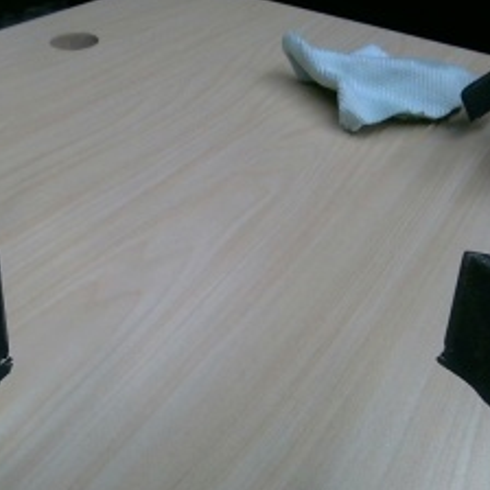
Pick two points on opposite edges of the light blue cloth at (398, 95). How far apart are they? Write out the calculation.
True size ≈ 13.0 cm
Opposite edges: (298, 77), (460, 106)
Size in the image = √((460 − 298)² + (106 − 77)²) = 165 px
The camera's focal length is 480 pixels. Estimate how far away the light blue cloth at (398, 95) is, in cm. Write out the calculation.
Depth = focal length × true size ÷ size in the image = 480 × 13.0 ÷ 165 = 37.8 cm
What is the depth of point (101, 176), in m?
0.313
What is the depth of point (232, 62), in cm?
44.8
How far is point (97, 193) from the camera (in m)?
0.298
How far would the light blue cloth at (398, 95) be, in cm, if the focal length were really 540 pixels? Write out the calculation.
Depth = focal length × true size ÷ size in the image = 540 × 13.0 ÷ 165 = 42.5 cm
